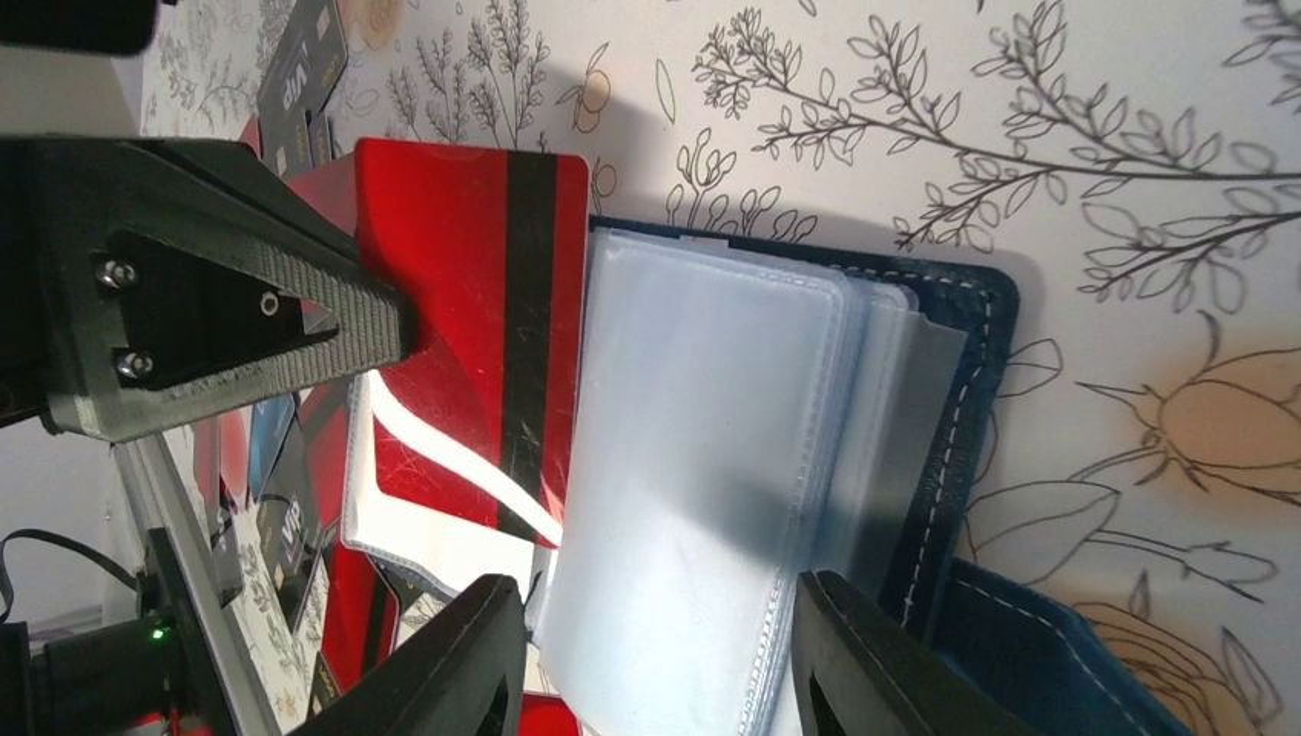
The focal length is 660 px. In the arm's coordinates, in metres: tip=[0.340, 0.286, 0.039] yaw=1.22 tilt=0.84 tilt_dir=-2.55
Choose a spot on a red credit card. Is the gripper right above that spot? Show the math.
Red credit card: pixel (471, 213)
Where the gripper would land: (744, 579)
Offset right in the picture ≈ -0.057 m
Offset up in the picture ≈ 0.068 m
Picture right, in the arm's axes = (cos(yaw), sin(yaw)) = (cos(1.22), sin(1.22)) = (0.344, 0.939)
Picture up, in the arm's axes = (-sin(yaw), cos(yaw)) = (-0.939, 0.344)
Move = offset right × picture right + offset up × picture up = -0.057 × (0.344, 0.939) + 0.068 × (-0.939, 0.344) = (-0.083, -0.030) m
Goal = tip + move = (0.340, 0.286) + (-0.083, -0.030) = (0.257, 0.256) m
Length of the move = √((-0.083)² + (-0.030)²) = 0.088 m
Lined up (within 0.02 m)? 0.088 ≥ 0.02, so no
